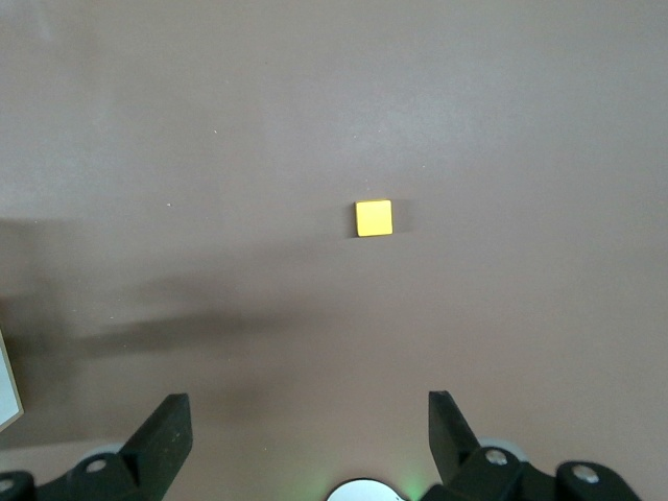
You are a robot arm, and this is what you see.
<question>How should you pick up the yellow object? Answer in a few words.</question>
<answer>Grip it gently by opposite sides</answer>
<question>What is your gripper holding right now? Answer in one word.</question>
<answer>Nothing</answer>
<question>Distance of the block at <373, 218> from the lens?</question>
<answer>602 millimetres.</answer>
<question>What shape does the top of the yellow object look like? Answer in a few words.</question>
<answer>Roughly square</answer>
